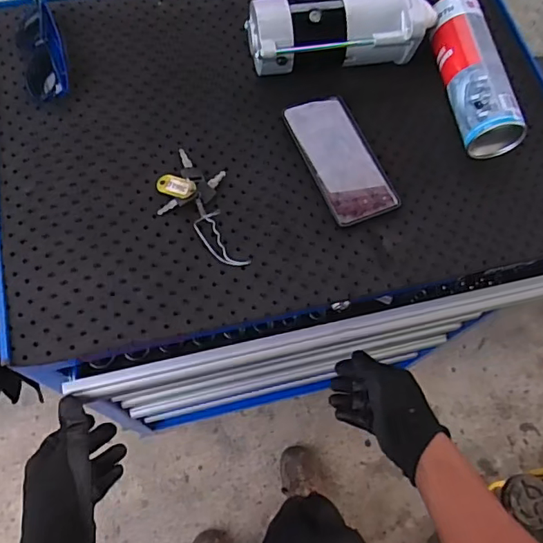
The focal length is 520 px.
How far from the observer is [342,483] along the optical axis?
1401 mm

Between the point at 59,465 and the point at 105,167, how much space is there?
1.024 ft

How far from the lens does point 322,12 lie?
0.594m

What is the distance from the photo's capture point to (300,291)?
1.799 feet

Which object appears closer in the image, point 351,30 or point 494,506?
point 494,506

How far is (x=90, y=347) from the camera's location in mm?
505

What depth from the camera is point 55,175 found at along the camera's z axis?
0.574m

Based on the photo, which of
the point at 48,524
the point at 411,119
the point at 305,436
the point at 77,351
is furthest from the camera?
the point at 305,436

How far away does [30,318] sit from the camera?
51.2 centimetres

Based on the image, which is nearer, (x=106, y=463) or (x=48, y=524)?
(x=48, y=524)

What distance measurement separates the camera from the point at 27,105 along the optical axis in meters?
0.599

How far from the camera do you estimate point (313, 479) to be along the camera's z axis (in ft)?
4.337

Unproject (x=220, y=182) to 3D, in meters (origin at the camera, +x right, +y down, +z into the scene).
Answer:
(-0.058, -0.100, 0.586)

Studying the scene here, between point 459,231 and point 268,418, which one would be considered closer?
point 459,231

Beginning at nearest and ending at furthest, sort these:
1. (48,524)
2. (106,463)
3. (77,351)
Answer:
(48,524)
(77,351)
(106,463)

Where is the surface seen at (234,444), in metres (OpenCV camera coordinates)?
(-0.100, 0.467, 1.403)

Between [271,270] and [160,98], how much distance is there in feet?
0.850

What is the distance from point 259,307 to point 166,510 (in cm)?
100.8

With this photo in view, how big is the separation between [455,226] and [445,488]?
0.280 m

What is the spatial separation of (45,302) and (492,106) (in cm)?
51.9

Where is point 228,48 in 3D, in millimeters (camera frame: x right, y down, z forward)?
(-56, -289, 675)

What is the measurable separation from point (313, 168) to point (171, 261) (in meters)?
0.190

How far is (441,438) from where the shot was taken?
1.705ft
